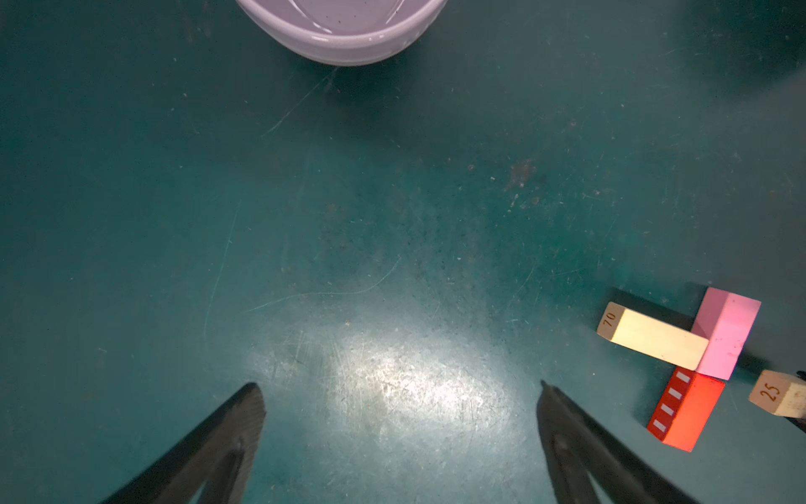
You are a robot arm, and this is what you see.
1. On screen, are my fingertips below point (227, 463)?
no
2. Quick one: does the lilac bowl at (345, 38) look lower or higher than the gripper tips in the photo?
higher
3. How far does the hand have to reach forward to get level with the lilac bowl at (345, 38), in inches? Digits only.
2.9
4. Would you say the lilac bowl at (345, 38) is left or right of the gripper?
left
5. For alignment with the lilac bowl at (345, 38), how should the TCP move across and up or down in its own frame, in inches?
left: 0.9; up: 4.2
